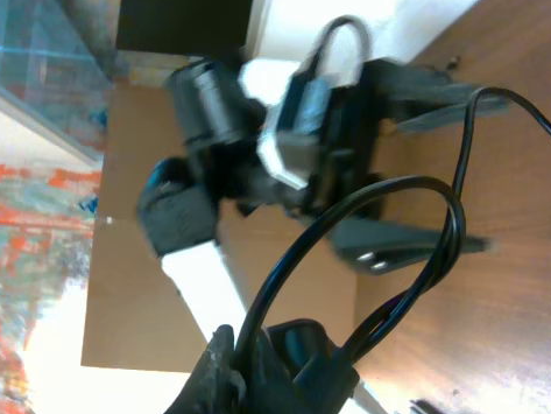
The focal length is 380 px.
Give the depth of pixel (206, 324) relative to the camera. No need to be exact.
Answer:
357 millimeters
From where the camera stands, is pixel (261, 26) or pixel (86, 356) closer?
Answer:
Pixel (261, 26)
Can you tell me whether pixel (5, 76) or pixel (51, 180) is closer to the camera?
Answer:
Pixel (5, 76)
